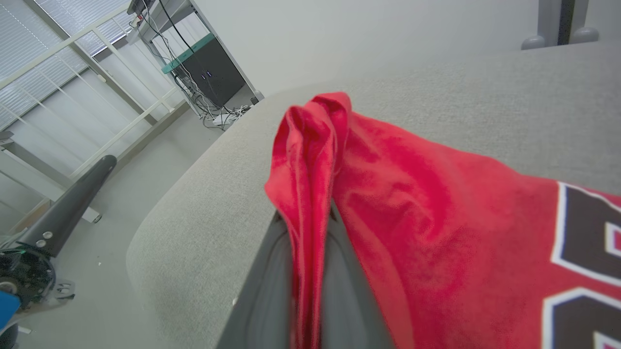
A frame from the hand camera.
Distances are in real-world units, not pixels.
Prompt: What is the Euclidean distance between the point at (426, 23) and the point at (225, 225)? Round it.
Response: ~61 cm

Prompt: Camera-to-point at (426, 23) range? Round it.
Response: ~55 cm

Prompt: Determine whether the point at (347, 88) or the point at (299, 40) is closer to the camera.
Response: the point at (347, 88)

